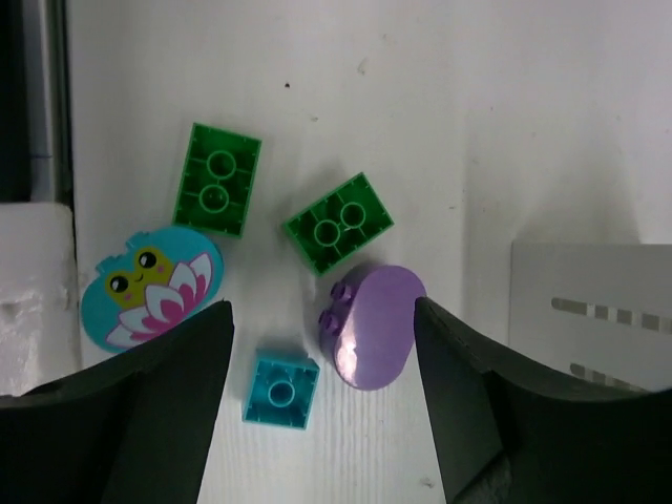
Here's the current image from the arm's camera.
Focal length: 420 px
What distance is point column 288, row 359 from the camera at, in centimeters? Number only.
20.9
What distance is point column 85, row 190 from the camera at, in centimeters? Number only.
19.5
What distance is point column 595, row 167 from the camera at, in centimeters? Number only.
27.0
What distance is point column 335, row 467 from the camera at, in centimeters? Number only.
23.1
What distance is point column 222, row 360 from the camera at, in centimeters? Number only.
13.4
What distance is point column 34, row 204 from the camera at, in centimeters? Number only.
18.9
